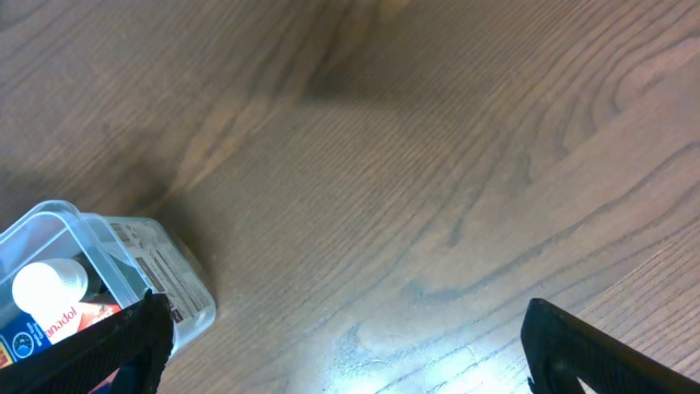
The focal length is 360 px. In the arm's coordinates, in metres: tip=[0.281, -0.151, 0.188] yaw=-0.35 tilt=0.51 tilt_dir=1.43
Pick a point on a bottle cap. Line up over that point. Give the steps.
Bottle cap: pixel (49, 284)
Going straight down, the gripper lands at: (376, 256)
Gap right in the picture ≈ -0.178 m
Gap up in the picture ≈ -0.008 m
Picture right, in the arm's axes = (cos(yaw), sin(yaw)) = (cos(-0.35), sin(-0.35)) = (0.939, -0.343)
Picture up, in the arm's axes = (-sin(yaw), cos(yaw)) = (0.343, 0.939)
Move = gap right × picture right + gap up × picture up = -0.178 × (0.939, -0.343) + (-0.008) × (0.343, 0.939) = (-0.170, 0.054) m
Goal = tip + move = (0.281, -0.151) + (-0.170, 0.054) = (0.111, -0.097) m
Length of the move = √((-0.170)² + 0.054²) = 0.178 m
Already lined up (within 0.02 m)? 0.178 ≥ 0.02, so no
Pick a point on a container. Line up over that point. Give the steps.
Container: pixel (127, 246)
Going straight down, the gripper lands at: (376, 256)
Gap right in the picture ≈ -0.168 m
Gap up in the picture ≈ 0.010 m
Picture right, in the arm's axes = (cos(yaw), sin(yaw)) = (cos(-0.35), sin(-0.35)) = (0.939, -0.343)
Picture up, in the arm's axes = (-sin(yaw), cos(yaw)) = (0.343, 0.939)
Move = gap right × picture right + gap up × picture up = -0.168 × (0.939, -0.343) + 0.010 × (0.343, 0.939) = (-0.154, 0.067) m
Goal = tip + move = (0.281, -0.151) + (-0.154, 0.067) = (0.127, -0.084) m
Length of the move = √((-0.154)² + 0.067²) = 0.168 m
Already lined up (within 0.02 m)? 0.168 ≥ 0.02, so no
